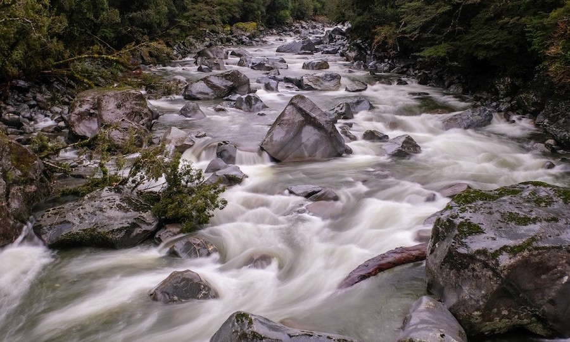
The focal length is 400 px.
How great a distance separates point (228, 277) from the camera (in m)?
4.76

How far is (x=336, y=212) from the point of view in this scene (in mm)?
6152

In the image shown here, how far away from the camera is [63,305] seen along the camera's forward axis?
421cm

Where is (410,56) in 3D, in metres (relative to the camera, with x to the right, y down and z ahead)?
(5.81, -5.31, 18.25)

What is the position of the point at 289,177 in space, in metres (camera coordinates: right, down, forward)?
(0.09, 0.13, 7.55)

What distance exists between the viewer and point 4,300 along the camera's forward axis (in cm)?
424

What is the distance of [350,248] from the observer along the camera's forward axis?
17.2 ft

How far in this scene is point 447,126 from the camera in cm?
1070

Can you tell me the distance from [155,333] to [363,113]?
954 cm

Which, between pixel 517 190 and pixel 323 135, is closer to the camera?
pixel 517 190

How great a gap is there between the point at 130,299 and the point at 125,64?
1196cm

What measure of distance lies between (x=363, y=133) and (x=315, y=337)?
776 centimetres

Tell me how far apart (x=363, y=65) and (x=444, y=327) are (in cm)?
1849

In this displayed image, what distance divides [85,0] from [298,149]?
1078 centimetres

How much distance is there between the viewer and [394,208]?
6.22 metres

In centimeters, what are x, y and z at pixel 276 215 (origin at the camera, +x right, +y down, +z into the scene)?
(-14, 71, 624)

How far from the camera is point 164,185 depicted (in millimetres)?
6512

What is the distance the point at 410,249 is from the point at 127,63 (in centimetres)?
1235

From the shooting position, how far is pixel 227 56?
23625mm

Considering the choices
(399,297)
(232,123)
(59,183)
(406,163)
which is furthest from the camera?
(232,123)

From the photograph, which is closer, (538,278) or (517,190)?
(538,278)

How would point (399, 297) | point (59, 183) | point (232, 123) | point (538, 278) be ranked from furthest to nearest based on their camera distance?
point (232, 123), point (59, 183), point (399, 297), point (538, 278)
